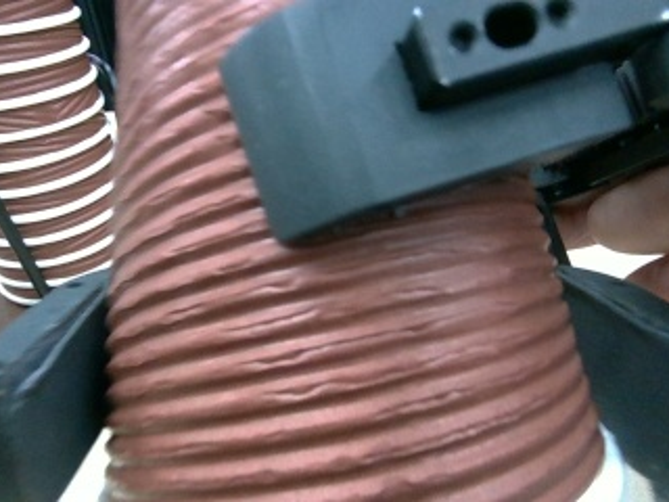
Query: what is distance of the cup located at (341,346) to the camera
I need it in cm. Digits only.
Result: 5.3
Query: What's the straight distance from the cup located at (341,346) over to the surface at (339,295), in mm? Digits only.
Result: 7
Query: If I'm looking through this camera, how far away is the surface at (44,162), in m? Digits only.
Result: 0.204
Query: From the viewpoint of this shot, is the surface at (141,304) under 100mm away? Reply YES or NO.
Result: YES
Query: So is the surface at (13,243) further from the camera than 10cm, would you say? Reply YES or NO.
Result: YES
